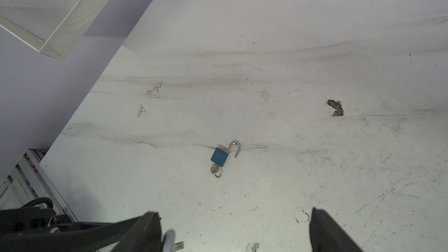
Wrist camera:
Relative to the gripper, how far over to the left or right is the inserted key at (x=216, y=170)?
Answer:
left by 26 mm
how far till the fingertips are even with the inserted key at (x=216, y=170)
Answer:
~229 mm
